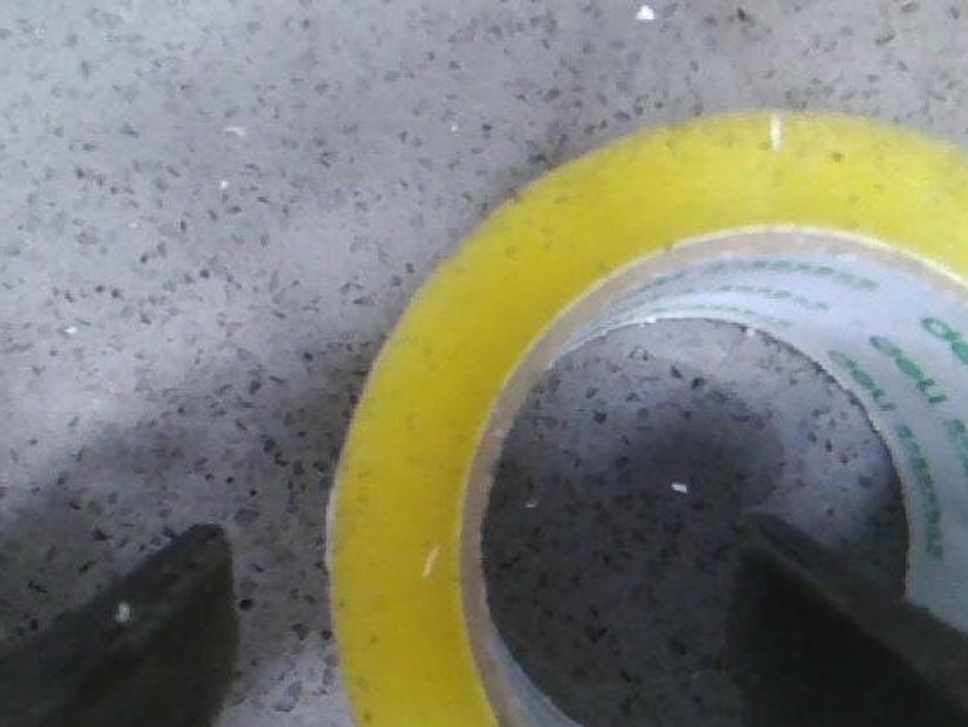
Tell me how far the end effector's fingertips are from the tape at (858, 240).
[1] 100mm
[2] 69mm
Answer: [2]
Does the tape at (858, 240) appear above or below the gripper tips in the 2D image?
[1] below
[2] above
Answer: [2]
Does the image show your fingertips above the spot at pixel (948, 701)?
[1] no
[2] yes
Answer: [2]
